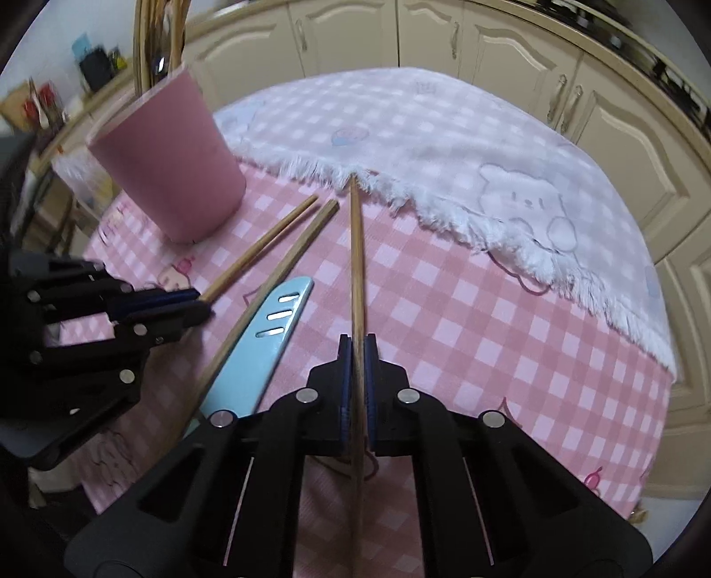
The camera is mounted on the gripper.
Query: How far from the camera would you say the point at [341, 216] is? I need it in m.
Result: 0.170 m
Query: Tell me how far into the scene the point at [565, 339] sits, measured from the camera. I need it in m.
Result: 0.120 m
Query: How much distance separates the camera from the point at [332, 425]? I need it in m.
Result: 0.070 m
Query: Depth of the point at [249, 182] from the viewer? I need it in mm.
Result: 196 mm
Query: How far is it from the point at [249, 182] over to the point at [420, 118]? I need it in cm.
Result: 15.2 cm
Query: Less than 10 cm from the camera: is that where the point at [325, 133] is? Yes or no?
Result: no
